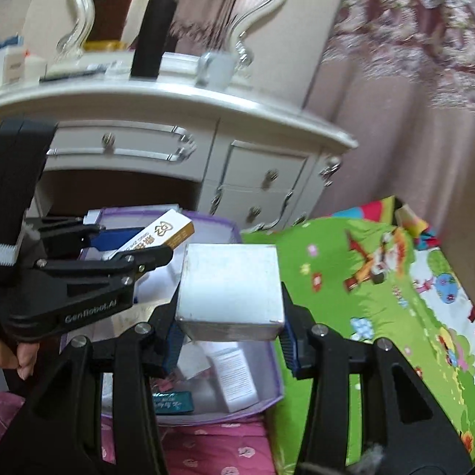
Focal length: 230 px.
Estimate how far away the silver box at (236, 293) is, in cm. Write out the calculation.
True size ≈ 4.4 cm
Edge pixels: (178, 293), (281, 293)
Size in pixels = 281 - 178 = 103 px
Distance = focal length · true size / size in pixels = 230 · 4.4 / 103 = 9.8 cm
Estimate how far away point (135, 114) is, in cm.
37.6
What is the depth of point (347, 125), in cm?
61.5
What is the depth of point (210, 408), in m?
0.236
